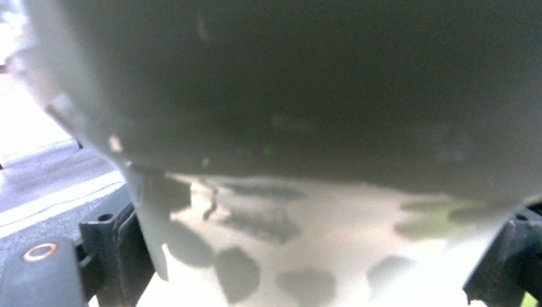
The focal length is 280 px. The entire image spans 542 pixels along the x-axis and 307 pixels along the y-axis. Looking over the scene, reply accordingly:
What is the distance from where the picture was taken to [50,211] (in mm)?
1356

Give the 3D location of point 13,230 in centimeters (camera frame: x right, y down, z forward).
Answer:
(-116.7, 34.9, 124.8)

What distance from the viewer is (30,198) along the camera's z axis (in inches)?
56.41

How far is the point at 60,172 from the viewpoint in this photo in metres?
1.646

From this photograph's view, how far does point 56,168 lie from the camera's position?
167.7 centimetres

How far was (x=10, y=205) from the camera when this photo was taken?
138.5cm

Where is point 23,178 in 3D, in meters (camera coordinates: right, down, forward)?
(-1.415, 0.141, 1.574)

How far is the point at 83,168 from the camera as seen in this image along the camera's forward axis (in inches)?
66.56

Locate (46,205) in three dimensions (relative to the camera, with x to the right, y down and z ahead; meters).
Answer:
(-1.139, 0.261, 1.396)

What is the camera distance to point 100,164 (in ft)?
5.693

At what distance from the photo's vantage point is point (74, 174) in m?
1.628

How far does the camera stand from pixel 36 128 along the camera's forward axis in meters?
1.245
